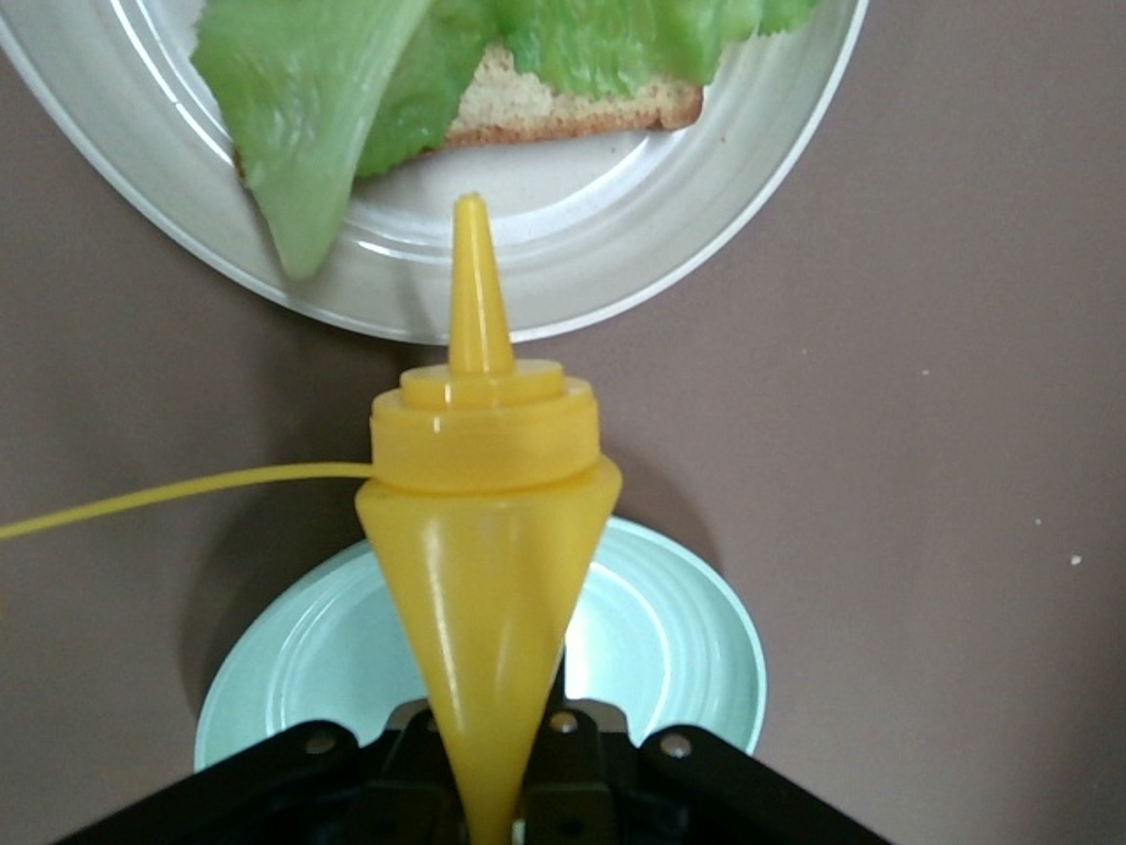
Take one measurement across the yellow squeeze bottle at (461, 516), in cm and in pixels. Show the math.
Real span ≈ 3.9 cm
Edges: (364, 486), (591, 556)
Span in pixels = √((591 − 364)² + (556 − 486)²) = 238 px
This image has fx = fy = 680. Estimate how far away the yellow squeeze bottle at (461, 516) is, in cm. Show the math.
Distance from the camera = focal length × real span / span in pixels = 680 × 3.9 / 238 = 11.1 cm
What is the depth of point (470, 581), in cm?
10.3
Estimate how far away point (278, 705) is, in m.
0.233
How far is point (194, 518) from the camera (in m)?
0.211
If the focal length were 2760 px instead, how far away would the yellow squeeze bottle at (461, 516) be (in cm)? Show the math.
Distance from the camera = focal length × real span / span in pixels = 2760 × 3.9 / 238 = 45.2 cm
